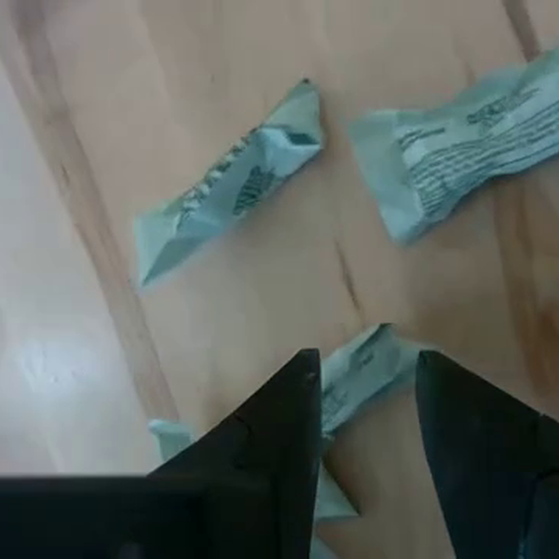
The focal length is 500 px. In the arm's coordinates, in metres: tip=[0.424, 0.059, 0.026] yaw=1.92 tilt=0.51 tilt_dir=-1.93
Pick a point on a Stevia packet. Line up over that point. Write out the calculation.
Stevia packet: at (348, 378)
Going straight down, the gripper lands at: (382, 364)
Error right in the picture: about -0.008 m
Error up in the picture: about -0.004 m
Picture right, in the arm's axes = (cos(yaw), sin(yaw)) = (cos(1.92), sin(1.92)) = (-0.342, 0.940)
Picture up, in the arm's axes = (-sin(yaw), cos(yaw)) = (-0.940, -0.342)
Move = error right * picture right + error up * picture up = -0.008 * (-0.342, 0.940) + (-0.004) * (-0.940, -0.342) = (0.006, -0.006) m
Target = tip + move = (0.424, 0.059) + (0.006, -0.006) = (0.430, 0.053) m
Distance to move = sqrt(0.006^2 + (-0.006)^2) = 0.008 m
Lined up to begin with (within 0.02 m)? 0.008 < 0.02, so yes
